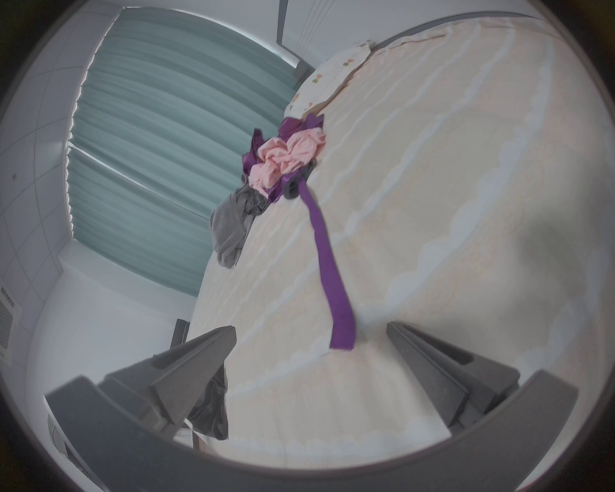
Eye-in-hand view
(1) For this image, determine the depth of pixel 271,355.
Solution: 16.3 cm
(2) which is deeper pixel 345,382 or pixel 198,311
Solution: pixel 198,311
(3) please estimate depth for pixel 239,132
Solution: 122.0 cm
